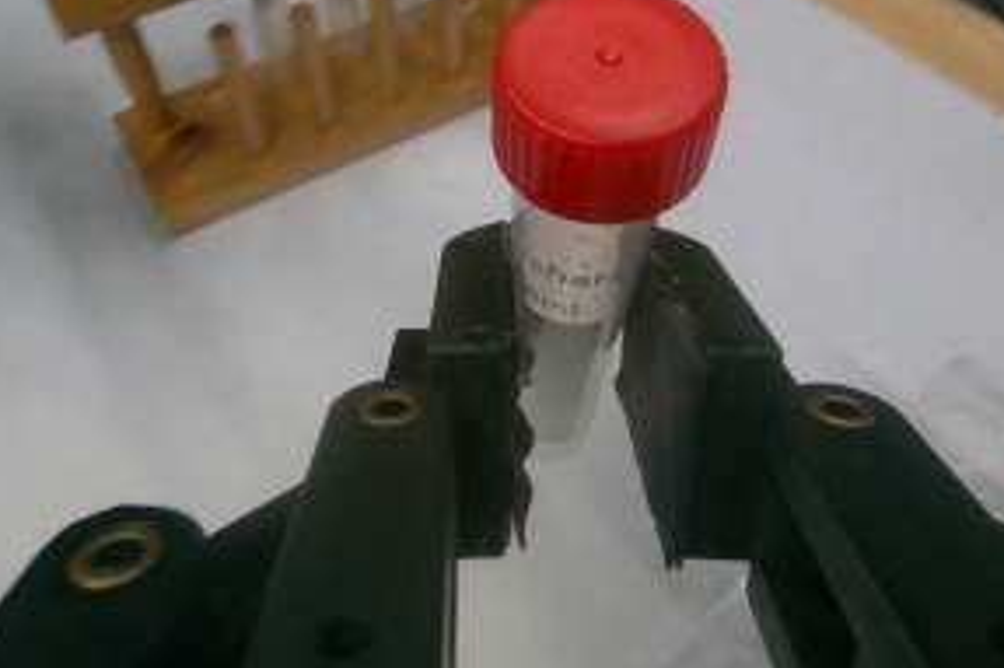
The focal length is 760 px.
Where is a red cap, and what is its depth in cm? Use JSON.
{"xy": [613, 68], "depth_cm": 5.7}
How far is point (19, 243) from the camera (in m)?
0.299
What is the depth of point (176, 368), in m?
0.265
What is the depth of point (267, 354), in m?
0.269
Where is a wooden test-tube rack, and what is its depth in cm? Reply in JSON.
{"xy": [232, 138], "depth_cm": 31.3}
